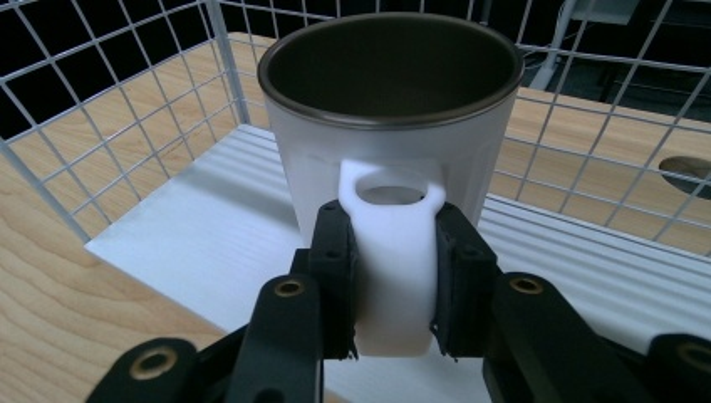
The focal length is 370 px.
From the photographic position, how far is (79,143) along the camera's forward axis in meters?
0.337

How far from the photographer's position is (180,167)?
0.990ft

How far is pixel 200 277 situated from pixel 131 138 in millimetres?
208

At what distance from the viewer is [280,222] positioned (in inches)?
9.05

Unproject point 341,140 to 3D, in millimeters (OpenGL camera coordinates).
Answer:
(-3, 14, -83)

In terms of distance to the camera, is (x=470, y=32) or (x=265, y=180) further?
(x=265, y=180)

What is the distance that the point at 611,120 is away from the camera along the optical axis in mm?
322

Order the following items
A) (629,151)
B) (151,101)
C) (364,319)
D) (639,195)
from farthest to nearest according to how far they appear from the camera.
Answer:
(151,101) > (629,151) > (639,195) > (364,319)

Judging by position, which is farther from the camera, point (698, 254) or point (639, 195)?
point (639, 195)

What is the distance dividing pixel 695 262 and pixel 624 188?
0.254 feet

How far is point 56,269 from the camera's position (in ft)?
0.763

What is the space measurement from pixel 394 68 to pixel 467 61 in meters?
0.038

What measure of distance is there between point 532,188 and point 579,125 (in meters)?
0.108

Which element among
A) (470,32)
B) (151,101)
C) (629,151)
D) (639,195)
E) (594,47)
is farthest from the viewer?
(594,47)

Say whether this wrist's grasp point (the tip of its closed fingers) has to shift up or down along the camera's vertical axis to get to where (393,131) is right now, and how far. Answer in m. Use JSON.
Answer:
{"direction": "up", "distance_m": 0.022}

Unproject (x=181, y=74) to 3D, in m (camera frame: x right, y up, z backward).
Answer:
(-0.205, 0.150, -0.430)

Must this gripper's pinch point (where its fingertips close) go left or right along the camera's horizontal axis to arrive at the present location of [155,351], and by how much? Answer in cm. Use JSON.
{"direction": "left", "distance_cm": 4.0}

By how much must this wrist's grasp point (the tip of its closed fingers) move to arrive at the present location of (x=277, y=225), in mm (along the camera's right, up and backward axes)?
(-57, -9, -115)

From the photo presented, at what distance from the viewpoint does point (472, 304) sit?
0.072m

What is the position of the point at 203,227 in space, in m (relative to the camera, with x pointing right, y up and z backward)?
(-0.096, -0.017, -0.231)

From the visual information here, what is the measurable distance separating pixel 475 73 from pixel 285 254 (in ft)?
0.458

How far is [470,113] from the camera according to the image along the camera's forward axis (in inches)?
3.16

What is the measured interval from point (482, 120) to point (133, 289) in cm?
22.4

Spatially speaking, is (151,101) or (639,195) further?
(151,101)

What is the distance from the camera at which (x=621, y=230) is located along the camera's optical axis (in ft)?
0.760

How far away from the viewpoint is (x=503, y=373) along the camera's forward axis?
0.226ft

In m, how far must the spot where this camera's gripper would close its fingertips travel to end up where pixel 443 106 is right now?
0.074
